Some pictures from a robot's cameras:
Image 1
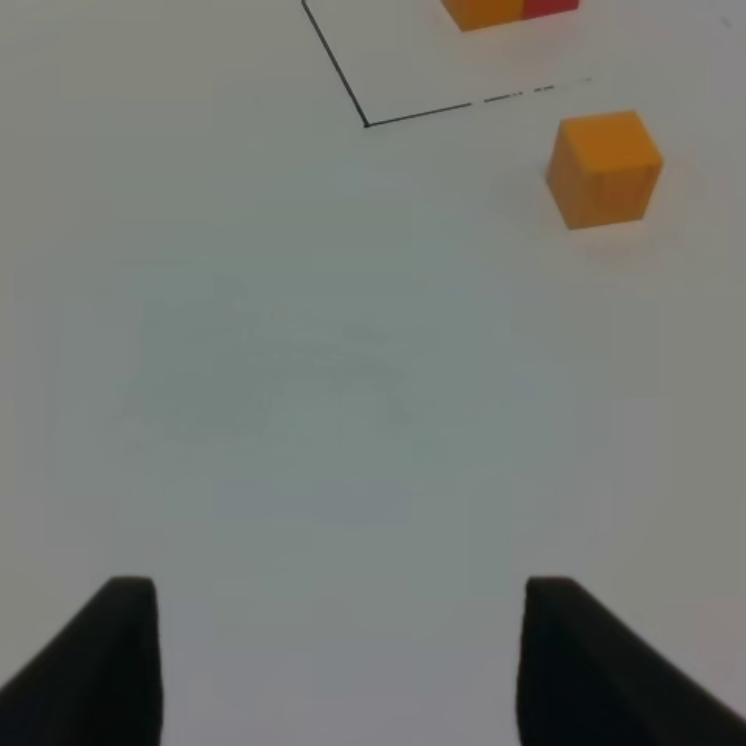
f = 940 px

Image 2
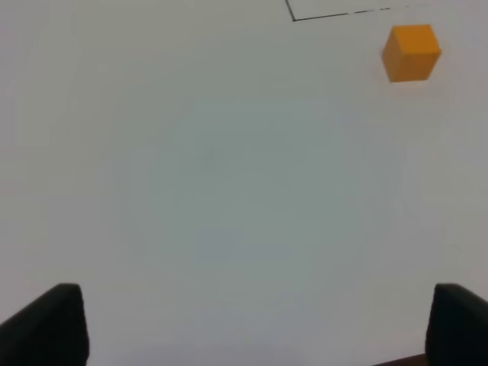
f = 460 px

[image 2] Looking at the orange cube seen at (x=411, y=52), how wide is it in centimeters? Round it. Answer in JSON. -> {"value_cm": 5}
